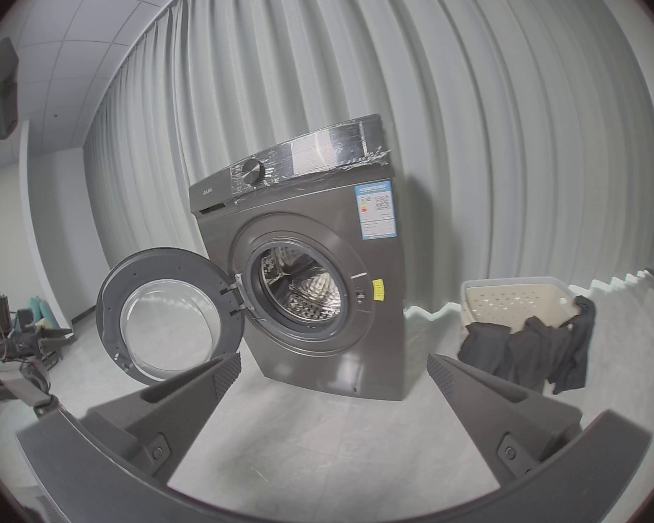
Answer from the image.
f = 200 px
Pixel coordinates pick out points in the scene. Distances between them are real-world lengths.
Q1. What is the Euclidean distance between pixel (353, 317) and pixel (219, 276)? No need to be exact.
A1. In the real scene, pixel (353, 317) and pixel (219, 276) are separated by 40 cm, point to point.

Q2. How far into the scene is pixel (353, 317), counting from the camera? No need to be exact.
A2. Pixel (353, 317) is at a depth of 51 cm.

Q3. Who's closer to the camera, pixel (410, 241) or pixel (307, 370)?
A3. Comparing how far pixel (410, 241) and pixel (307, 370) are from the camera, the nearer is pixel (307, 370).

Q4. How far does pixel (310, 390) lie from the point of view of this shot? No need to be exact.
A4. Relative to the camera, pixel (310, 390) sits at a depth of 73 cm.

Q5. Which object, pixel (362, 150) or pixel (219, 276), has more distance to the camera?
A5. Of pixel (362, 150) and pixel (219, 276), the camera is farther from pixel (219, 276).

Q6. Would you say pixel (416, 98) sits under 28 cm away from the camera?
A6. no

